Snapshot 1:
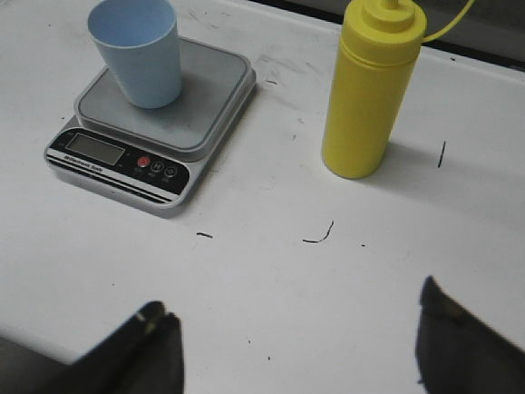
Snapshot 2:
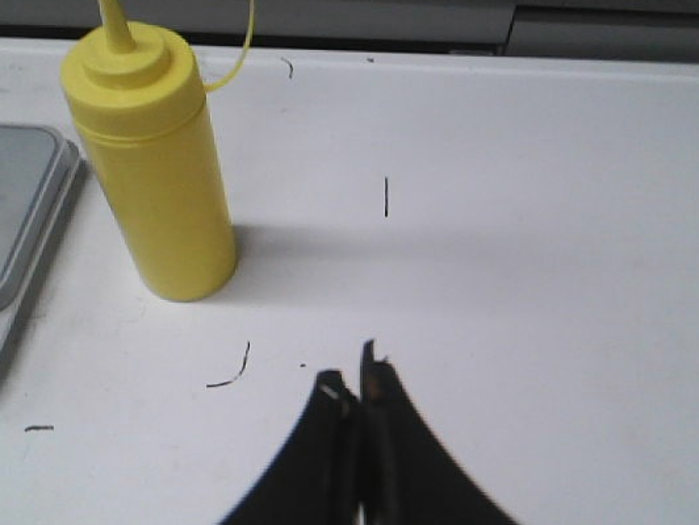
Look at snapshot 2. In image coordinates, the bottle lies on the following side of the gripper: left.
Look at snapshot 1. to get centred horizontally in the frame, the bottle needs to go left.
